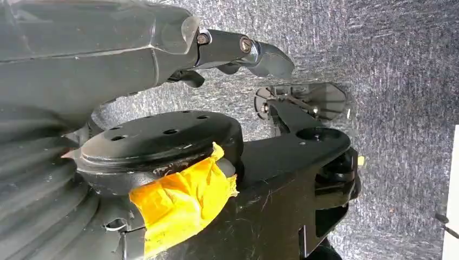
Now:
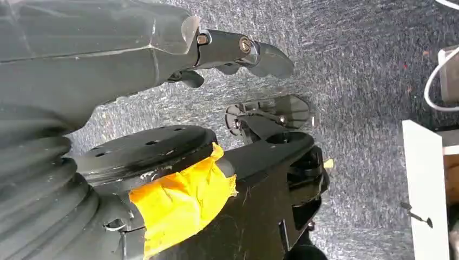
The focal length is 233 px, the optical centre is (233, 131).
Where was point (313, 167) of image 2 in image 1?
[345, 170]
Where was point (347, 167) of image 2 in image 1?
[380, 167]
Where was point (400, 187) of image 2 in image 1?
[438, 197]
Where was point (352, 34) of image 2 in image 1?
[412, 19]
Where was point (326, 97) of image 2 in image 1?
[368, 89]
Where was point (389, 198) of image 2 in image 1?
[423, 206]
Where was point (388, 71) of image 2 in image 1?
[450, 66]
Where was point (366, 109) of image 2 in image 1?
[413, 107]
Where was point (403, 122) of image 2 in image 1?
[456, 126]
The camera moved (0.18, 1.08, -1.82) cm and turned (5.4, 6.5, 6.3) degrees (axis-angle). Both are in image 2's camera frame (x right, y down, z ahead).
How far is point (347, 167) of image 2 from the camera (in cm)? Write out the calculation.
Same point in image 1: (380, 167)
Lens distortion: small
Corrected for the turn = (380, 167) rotated by (-5.4, -6.5, -6.3) degrees = (351, 173)
Parallax in y = 173 − 167 = 6 px, too small to triangulate
Estimated depth ≈ 57.0 cm
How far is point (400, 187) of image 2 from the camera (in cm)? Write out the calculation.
Same point in image 1: (438, 197)
Lens distortion: small
Corrected for the turn = (438, 197) rotated by (-5.4, -6.5, -6.3) degrees = (406, 194)
Parallax in y = 194 − 187 = 7 px, too small to triangulate
Estimated depth ≈ 54.0 cm
